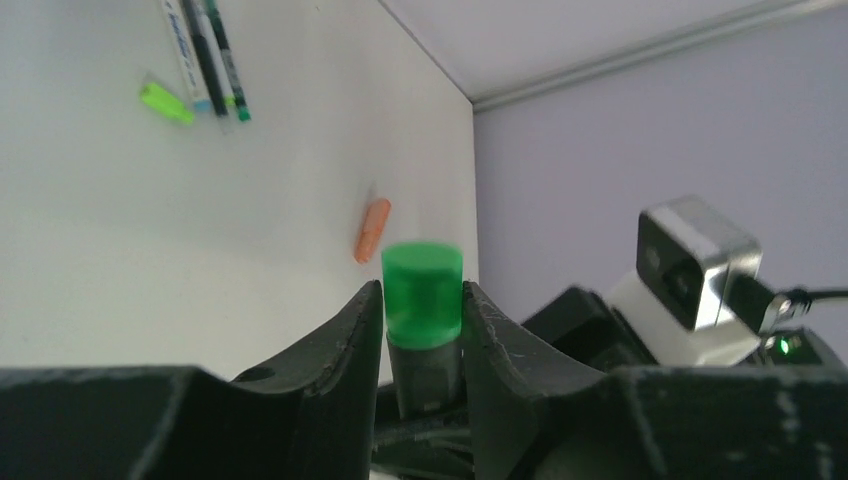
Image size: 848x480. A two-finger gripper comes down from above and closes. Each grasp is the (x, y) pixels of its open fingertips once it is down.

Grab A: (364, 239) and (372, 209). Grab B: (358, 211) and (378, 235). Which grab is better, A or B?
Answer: B

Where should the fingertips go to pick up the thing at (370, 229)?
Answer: [[349, 220], [379, 253]]

